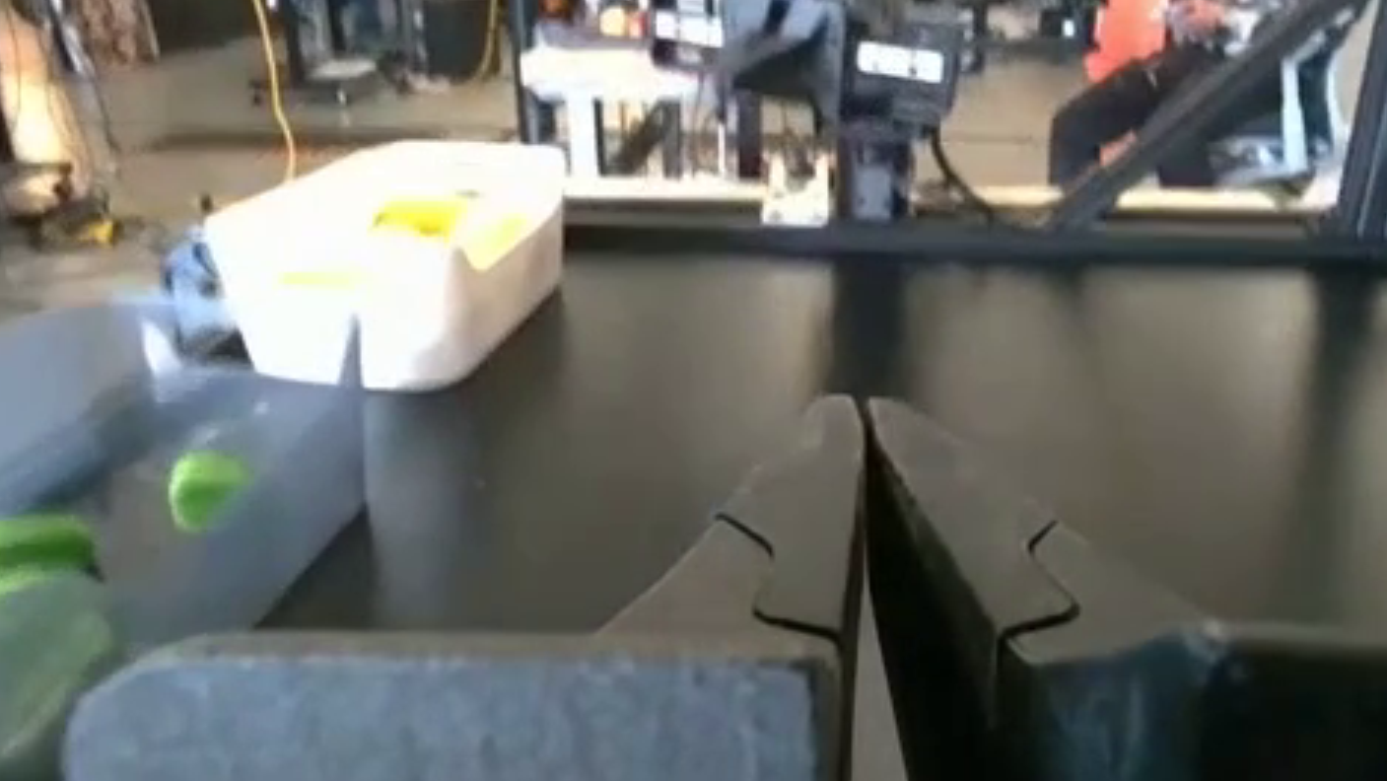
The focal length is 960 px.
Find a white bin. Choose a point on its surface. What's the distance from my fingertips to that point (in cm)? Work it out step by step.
Where the fingertips would meet: pixel (870, 448), depth ≈ 11.0 cm
White bin: pixel (323, 273), depth ≈ 48.4 cm
Forward = object depth − fingertip depth = 48.4 − 11.0 = 37.4 cm
Right of the fingertips ≈ -24.2 cm
Down from the fingertips ≈ -2.3 cm
Total distance = √(forward² + right² + down²) = √(37.4² + (-24.2)² + (-2.3)²) = 44.6 cm
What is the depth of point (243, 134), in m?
4.172
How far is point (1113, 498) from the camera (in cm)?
40.4
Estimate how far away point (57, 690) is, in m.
0.255
